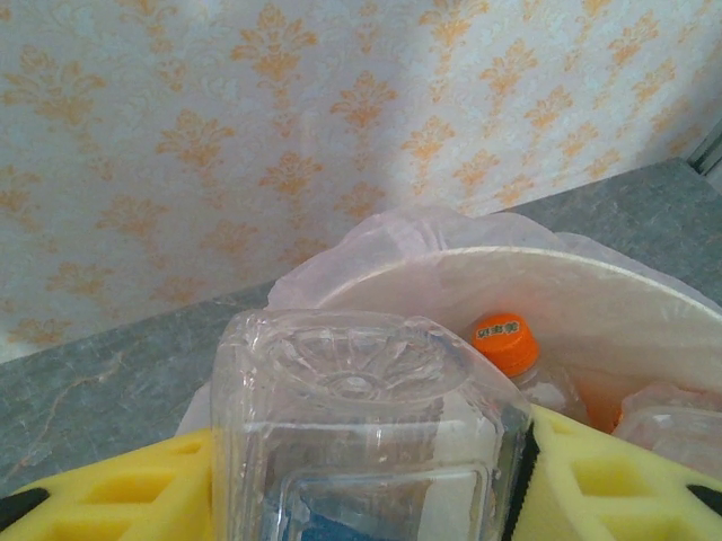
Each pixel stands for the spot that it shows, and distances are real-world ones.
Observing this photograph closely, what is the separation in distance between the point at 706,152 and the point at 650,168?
9.3cm

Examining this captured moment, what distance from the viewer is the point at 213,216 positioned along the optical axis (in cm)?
41.8

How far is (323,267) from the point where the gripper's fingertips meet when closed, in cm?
10.4

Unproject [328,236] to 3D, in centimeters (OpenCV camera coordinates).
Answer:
(-3.0, -4.1, 50.9)

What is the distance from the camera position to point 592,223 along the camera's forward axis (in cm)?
59.2

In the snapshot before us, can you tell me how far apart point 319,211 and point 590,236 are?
365mm

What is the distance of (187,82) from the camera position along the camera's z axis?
30.5 centimetres

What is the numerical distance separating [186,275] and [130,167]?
6.13 inches

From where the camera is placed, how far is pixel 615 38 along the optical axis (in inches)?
16.55

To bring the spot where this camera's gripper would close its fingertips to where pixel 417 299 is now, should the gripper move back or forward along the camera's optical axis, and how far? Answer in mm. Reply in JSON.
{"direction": "forward", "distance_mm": 109}

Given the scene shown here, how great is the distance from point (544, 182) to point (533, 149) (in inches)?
3.27

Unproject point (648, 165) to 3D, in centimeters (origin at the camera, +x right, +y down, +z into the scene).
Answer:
(43.5, -15.9, 65.4)

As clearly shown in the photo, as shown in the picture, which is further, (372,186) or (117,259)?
(372,186)

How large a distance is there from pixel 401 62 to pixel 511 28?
101mm

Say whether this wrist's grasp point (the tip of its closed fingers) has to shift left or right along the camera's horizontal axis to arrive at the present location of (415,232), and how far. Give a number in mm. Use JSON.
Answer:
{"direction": "right", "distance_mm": 25}

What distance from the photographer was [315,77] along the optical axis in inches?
13.32

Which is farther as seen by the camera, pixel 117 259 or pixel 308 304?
pixel 117 259

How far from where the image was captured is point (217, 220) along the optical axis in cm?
42.4

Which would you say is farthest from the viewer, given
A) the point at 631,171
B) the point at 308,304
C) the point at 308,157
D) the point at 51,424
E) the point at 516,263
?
the point at 631,171

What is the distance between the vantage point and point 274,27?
29.6cm

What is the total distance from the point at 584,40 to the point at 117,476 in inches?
19.21

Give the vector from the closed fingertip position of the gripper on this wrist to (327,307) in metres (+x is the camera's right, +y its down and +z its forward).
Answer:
(-0.012, -0.020, 0.085)

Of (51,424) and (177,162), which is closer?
(177,162)

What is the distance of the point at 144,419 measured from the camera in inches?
17.55

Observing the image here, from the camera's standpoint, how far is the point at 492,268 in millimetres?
198

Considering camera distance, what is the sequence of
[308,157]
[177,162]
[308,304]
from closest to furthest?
[308,304] → [177,162] → [308,157]

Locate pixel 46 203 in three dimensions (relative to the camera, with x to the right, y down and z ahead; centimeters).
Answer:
(-23.8, -5.3, 34.0)
